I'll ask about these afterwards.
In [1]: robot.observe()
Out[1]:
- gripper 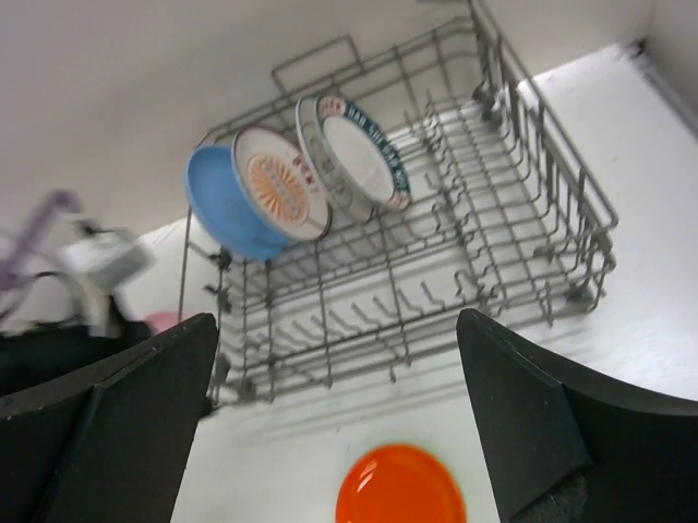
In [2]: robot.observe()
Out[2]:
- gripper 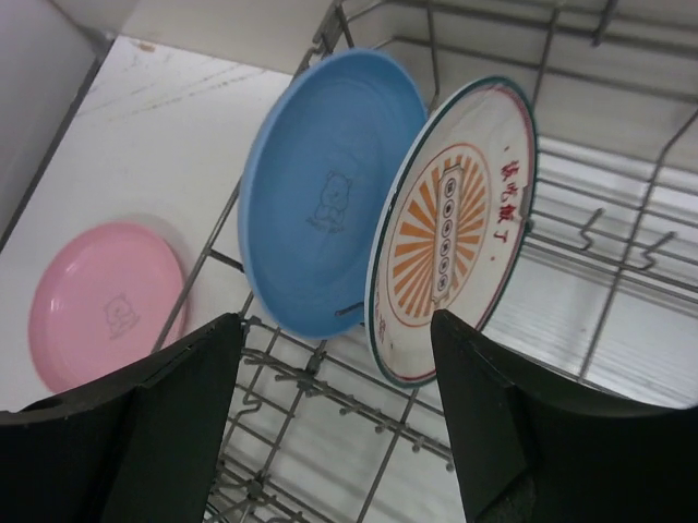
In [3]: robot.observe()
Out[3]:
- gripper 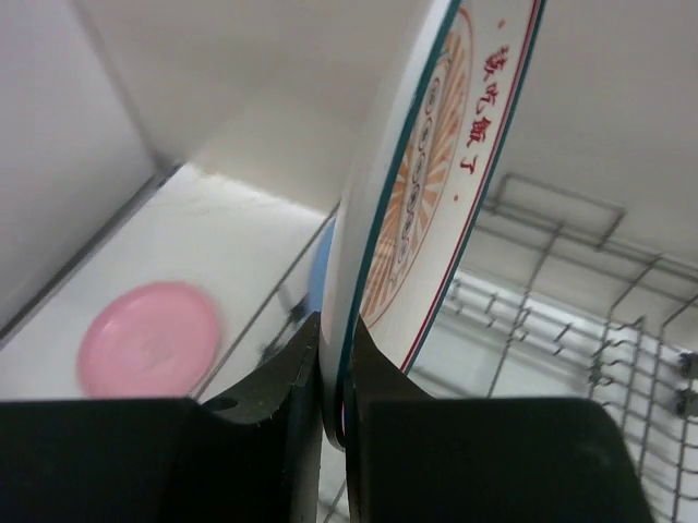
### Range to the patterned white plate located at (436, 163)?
It's about 16.6 centimeters away.

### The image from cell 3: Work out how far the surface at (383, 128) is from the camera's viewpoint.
I'd say 8.5 centimeters.

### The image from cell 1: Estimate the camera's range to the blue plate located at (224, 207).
About 60.4 centimeters from the camera.

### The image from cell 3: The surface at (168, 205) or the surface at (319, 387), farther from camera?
I'd go with the surface at (168, 205).

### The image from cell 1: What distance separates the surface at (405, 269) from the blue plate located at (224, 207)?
Roughly 27.5 centimeters in a straight line.

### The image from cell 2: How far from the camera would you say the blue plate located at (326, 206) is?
The camera is 27.4 centimeters from the blue plate located at (326, 206).

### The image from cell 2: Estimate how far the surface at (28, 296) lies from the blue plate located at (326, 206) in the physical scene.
About 44.5 centimeters.

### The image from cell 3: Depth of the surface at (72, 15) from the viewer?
Estimated at 64.4 centimeters.

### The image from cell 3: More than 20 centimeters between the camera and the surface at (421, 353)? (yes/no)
yes

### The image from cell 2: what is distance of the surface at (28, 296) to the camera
I'd estimate 51.0 centimeters.

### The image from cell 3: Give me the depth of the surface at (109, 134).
Maybe 77.5 centimeters.

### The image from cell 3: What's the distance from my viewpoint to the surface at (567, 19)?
34.8 centimeters.

